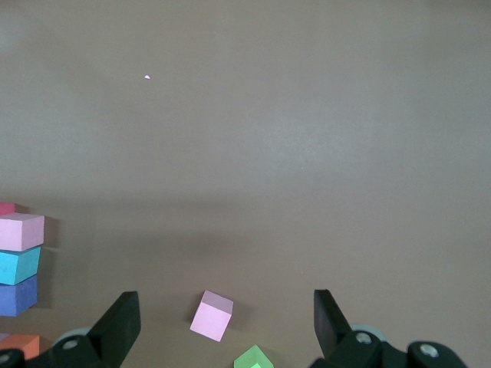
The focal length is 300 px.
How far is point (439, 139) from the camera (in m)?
0.586
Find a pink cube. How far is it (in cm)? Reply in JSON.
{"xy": [213, 313], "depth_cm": 56.4}
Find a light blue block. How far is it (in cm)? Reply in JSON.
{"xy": [18, 264], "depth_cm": 56.1}
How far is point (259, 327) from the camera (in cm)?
62.1
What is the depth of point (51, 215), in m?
0.612
